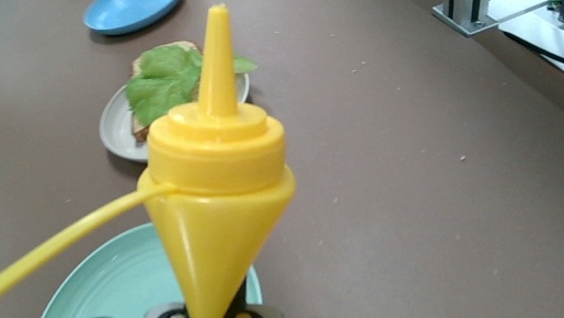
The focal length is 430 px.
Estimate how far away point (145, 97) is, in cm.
53.5
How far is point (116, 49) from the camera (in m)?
0.736
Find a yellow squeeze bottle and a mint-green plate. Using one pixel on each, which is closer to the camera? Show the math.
Yellow squeeze bottle: pixel (216, 148), depth: about 10.8 cm
Mint-green plate: pixel (125, 280), depth: about 38.8 cm
Comparison: 10.8 < 38.8
Closer: yellow squeeze bottle
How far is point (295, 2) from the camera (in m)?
0.689
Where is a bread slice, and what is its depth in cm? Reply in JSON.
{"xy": [137, 133], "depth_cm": 52.0}
